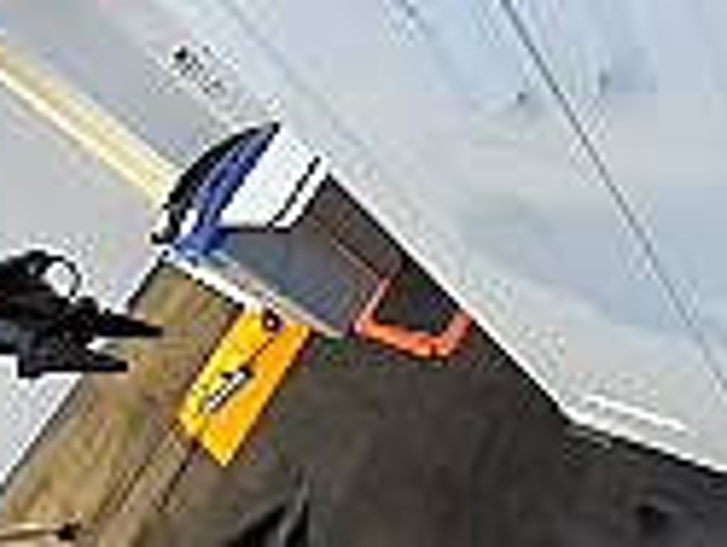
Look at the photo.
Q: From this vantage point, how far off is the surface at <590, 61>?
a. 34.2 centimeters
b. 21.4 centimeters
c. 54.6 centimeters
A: a
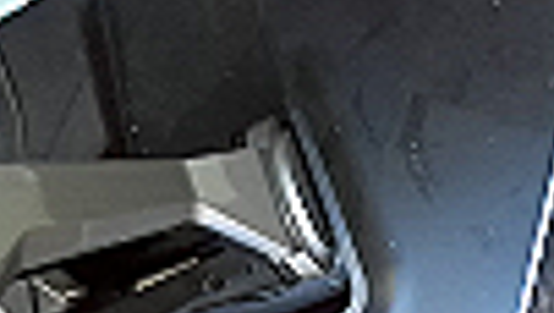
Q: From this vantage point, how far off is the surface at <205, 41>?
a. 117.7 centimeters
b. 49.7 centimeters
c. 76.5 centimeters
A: b
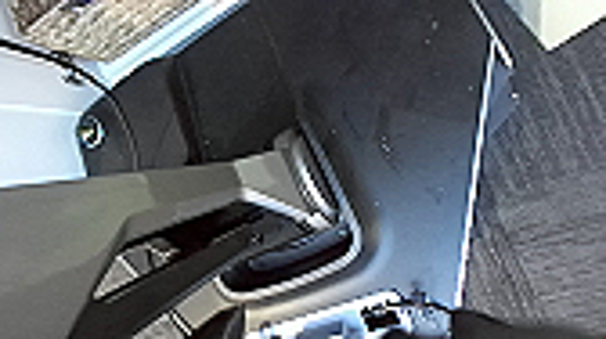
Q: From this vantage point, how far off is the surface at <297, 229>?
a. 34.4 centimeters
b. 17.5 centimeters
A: a
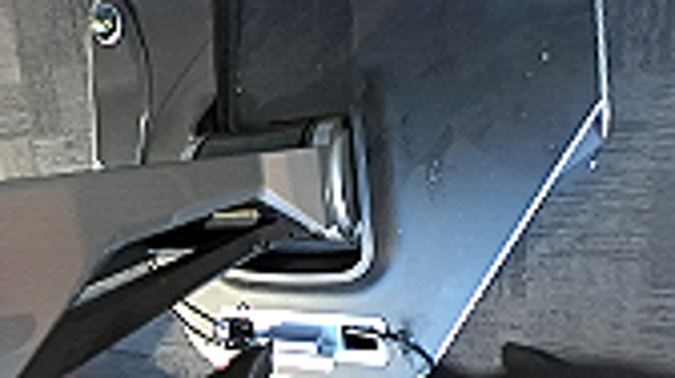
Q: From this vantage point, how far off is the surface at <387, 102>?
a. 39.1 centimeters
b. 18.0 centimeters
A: a
